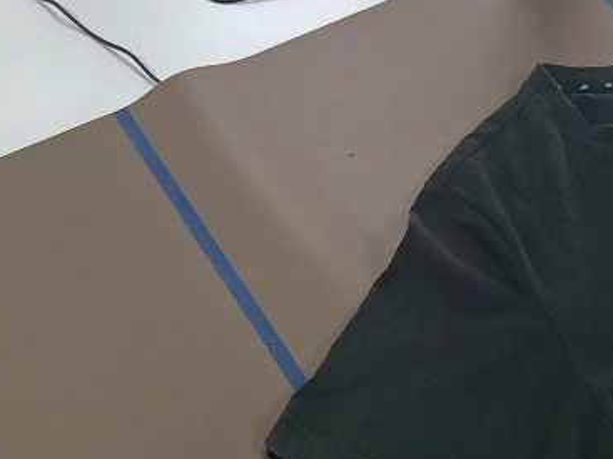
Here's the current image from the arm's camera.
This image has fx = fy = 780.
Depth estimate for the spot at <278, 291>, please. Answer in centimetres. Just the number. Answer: 49.5
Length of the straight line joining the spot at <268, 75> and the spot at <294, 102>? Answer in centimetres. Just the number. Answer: 3.2
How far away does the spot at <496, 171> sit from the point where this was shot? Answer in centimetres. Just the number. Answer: 54.0
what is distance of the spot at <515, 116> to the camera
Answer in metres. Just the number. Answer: 0.567
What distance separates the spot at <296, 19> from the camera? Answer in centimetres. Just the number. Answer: 77.9
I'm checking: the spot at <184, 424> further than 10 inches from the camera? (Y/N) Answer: Y.
